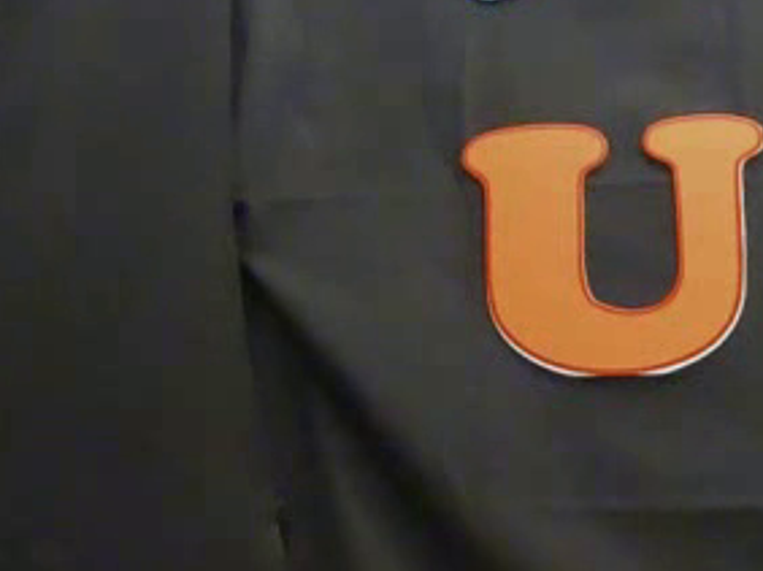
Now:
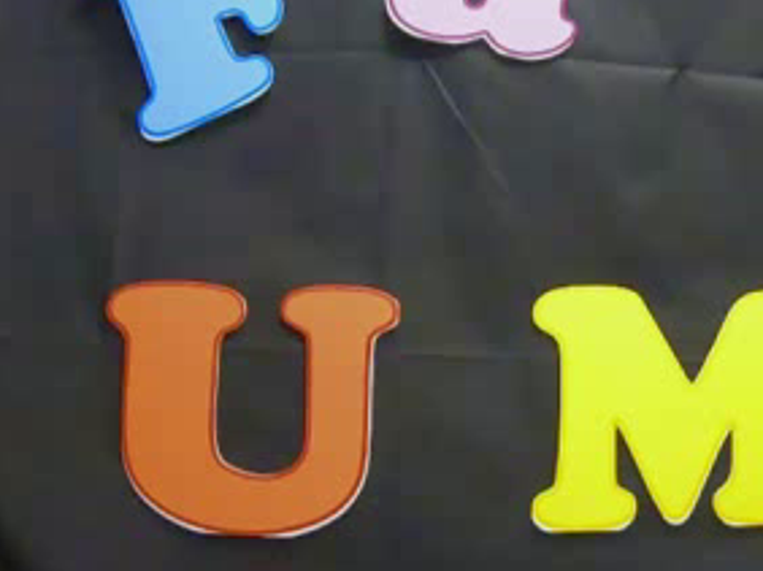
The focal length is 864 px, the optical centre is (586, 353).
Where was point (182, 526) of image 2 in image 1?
[554, 371]
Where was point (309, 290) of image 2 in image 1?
[670, 122]
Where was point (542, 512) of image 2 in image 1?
out of view
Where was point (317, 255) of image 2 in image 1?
[673, 89]
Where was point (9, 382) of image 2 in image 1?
[364, 239]
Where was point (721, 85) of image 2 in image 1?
out of view
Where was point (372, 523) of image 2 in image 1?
[752, 353]
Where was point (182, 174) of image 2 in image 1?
[522, 27]
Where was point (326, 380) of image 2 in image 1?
[695, 209]
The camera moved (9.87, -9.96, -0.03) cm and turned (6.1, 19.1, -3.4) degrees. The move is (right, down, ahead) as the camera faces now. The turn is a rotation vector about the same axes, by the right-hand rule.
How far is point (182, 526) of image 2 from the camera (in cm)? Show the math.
Match in image 1: (554, 371)
Lens distortion: too large to triangulate
Depth ≈ 78.5 cm
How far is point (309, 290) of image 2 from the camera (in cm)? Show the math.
Match in image 1: (670, 122)
Lens distortion: too large to triangulate
Depth ≈ 84.7 cm
